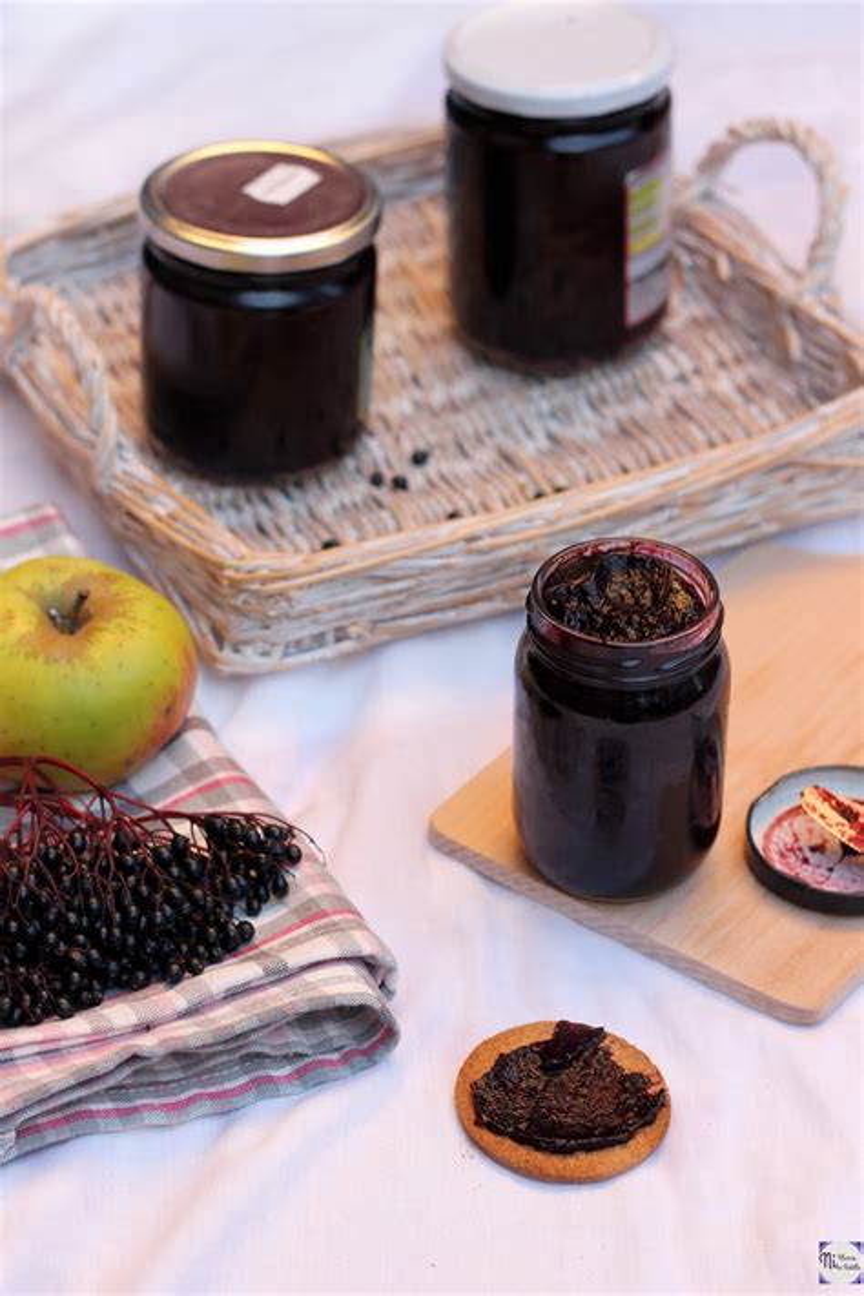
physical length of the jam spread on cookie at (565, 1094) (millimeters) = 56
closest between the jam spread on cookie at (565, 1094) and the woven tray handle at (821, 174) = jam spread on cookie
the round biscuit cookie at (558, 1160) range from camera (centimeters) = 87.8
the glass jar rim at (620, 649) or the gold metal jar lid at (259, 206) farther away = gold metal jar lid
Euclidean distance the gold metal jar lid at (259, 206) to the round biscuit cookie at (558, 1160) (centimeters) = 37.2
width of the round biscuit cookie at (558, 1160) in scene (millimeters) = 61
